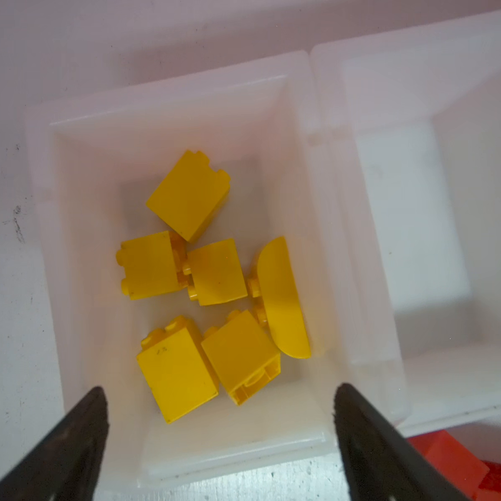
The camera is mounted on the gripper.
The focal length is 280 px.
Left or right: which way must the jaws travel to line up with the red sloped plastic brick at (454, 461)? right
Camera-to-red sloped plastic brick at (454, 461) range, in mm? No need to be exact. 154 mm
In the wrist-mounted camera's picture, how far above or below the tool's aim does the red sloped plastic brick at (454, 461) appear, in mm? No need to be exact. down: 81 mm
